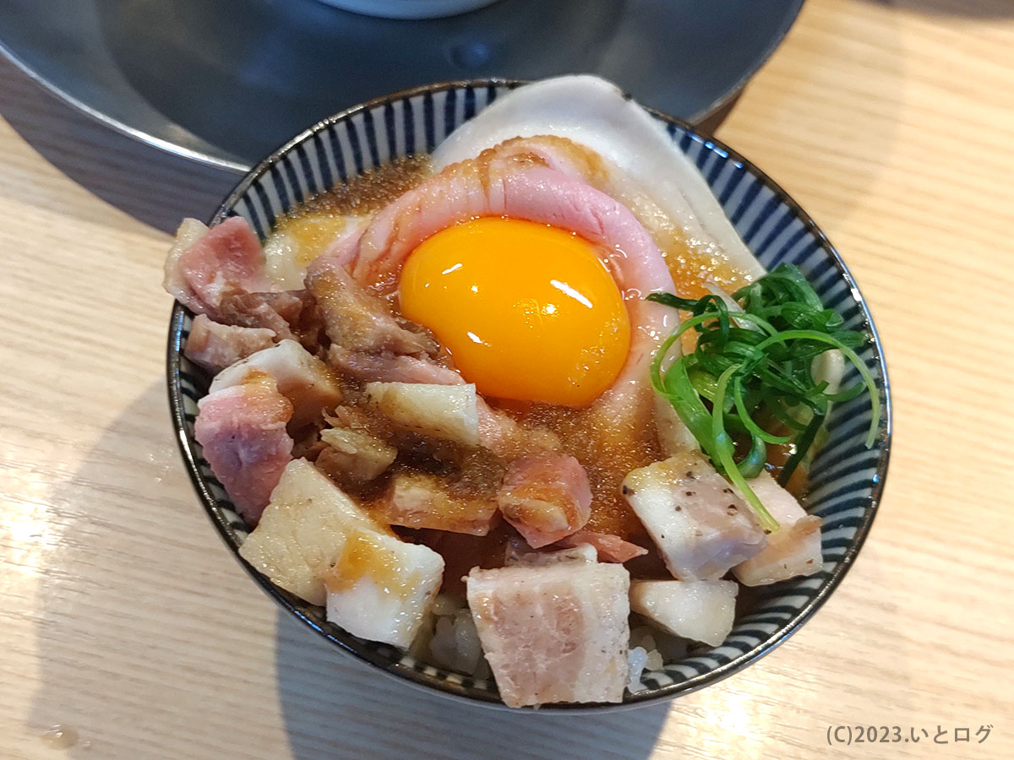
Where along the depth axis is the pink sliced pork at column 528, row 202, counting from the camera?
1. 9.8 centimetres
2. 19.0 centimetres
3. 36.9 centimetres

2

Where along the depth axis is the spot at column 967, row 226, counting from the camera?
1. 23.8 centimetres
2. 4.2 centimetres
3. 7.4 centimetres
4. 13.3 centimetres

1

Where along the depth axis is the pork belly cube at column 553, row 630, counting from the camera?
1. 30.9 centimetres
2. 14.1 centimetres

2

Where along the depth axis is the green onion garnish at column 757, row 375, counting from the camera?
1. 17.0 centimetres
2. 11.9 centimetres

1

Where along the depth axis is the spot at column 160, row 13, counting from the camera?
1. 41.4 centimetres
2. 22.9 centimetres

2

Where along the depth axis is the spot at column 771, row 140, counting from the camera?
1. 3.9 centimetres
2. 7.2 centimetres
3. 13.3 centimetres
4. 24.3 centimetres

4

